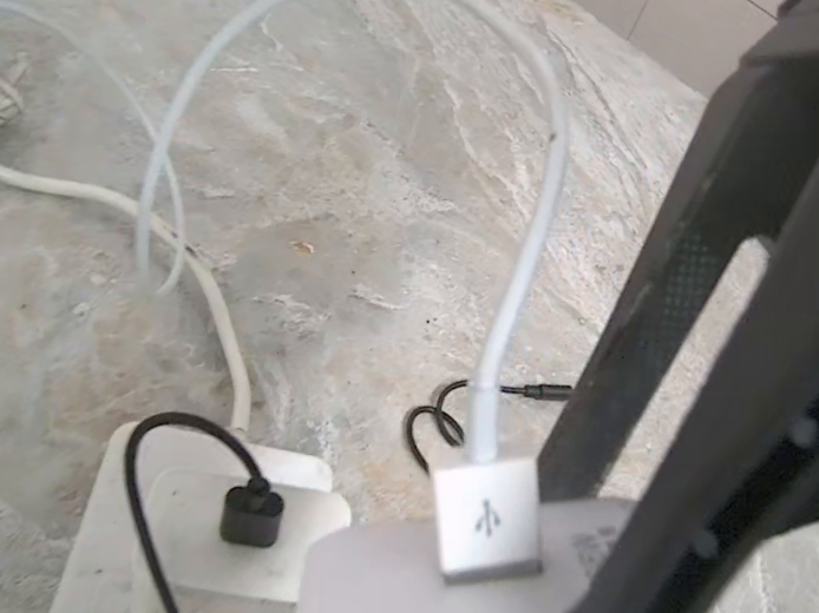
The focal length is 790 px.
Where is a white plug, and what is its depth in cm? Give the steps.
Position in the image: (485, 494)
Edge pixels: (483, 464), (493, 577)
Size in pixels = sqrt((493 - 483)**2 + (577 - 464)**2) = 113 px
Physical size ~ 1.4 cm
Distance from the camera = focal length * physical size / size in pixels = 790 * 1.4 / 113 = 9.8 cm
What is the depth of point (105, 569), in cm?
26.5
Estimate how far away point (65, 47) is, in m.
0.409
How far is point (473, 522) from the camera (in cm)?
10.7
